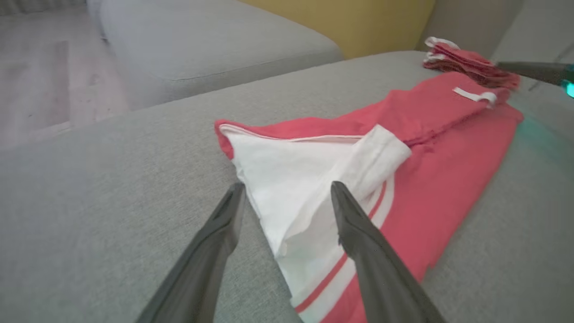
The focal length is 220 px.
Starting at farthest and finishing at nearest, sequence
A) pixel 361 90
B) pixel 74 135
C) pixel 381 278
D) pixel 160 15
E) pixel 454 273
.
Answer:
pixel 160 15 → pixel 361 90 → pixel 74 135 → pixel 454 273 → pixel 381 278

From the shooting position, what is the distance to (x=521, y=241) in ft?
0.579

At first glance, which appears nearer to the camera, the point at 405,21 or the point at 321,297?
the point at 321,297

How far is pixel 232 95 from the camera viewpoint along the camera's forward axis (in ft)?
0.998

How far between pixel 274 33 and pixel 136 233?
1.986ft

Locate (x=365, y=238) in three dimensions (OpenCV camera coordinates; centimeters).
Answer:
(2.7, 2.4, 7.6)

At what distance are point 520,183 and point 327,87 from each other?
0.850 ft

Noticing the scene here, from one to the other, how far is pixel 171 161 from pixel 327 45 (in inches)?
23.39

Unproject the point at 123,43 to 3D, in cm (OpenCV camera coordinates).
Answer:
(-44.8, -35.2, 58.1)

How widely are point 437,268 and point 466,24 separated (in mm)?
866

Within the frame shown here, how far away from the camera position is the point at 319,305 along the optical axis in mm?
127

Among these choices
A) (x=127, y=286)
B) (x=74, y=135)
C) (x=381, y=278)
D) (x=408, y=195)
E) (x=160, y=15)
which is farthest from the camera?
(x=160, y=15)

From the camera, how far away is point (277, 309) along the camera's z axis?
5.05 inches

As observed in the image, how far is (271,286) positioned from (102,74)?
1.479 m

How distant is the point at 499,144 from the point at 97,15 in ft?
5.658

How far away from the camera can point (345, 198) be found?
9.4cm

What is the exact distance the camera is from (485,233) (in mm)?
177

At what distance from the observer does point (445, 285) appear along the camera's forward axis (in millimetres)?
147

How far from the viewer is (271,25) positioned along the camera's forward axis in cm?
63.0

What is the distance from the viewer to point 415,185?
194 mm

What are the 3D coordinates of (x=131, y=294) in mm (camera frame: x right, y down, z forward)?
(-92, 74, 126)

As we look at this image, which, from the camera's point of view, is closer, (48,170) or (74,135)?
(48,170)

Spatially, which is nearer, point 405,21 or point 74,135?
point 74,135
